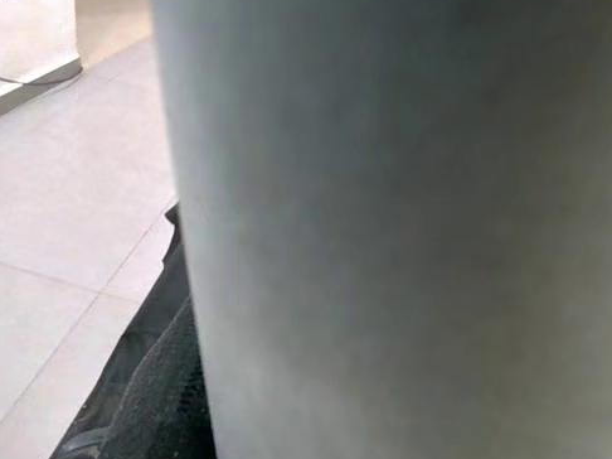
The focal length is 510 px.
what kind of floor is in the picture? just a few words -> pale, large-tiled indoor floor
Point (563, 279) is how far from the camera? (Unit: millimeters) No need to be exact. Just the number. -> 48
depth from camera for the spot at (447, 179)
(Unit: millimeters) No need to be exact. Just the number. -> 44
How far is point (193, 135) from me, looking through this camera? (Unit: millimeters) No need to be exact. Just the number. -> 53
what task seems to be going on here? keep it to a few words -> unclear, the view is mostly blocked
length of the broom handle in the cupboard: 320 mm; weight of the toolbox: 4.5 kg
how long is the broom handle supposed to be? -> the broom handle is 320 mm long.
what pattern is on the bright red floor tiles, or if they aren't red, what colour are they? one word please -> white
